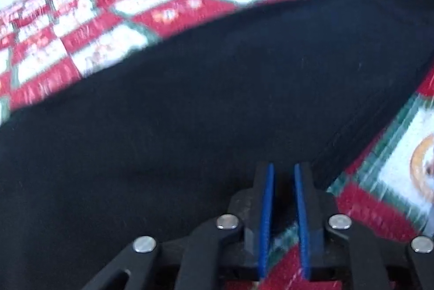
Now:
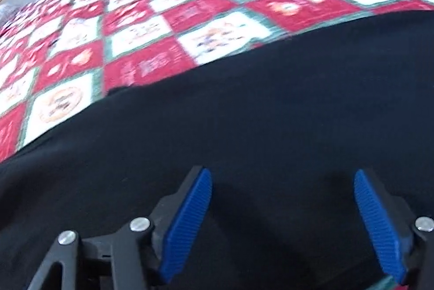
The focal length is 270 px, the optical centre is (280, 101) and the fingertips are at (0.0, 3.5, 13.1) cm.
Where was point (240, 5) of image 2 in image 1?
[127, 19]
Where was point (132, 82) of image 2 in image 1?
[32, 104]
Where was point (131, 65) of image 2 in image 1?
[32, 88]
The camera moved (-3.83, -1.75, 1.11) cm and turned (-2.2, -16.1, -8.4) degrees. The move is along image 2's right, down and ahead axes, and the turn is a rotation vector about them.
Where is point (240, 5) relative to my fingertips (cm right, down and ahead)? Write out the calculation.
Same point in image 1: (127, 19)
Lens distortion: too large to triangulate
Depth ≈ 30.2 cm
Right of the camera ≈ -4.7 cm
Down from the camera ≈ -11.3 cm
Offset = (right, down, depth) − fingertips = (-4.7, -11.3, 30.2) − (0.0, 3.5, 13.1) = (-4.7, -14.8, 17.1) cm
Between the fingers? no
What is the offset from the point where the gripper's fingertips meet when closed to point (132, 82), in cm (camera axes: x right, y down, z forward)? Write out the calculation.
Same point in image 1: (32, 104)
Lens distortion: too large to triangulate
Depth ≈ 20.5 cm
Right of the camera ≈ -12.7 cm
Down from the camera ≈ -1.6 cm
Offset = (right, down, depth) − fingertips = (-12.7, -1.6, 20.5) − (0.0, 3.5, 13.1) = (-12.7, -5.1, 7.4) cm
Between the fingers? no
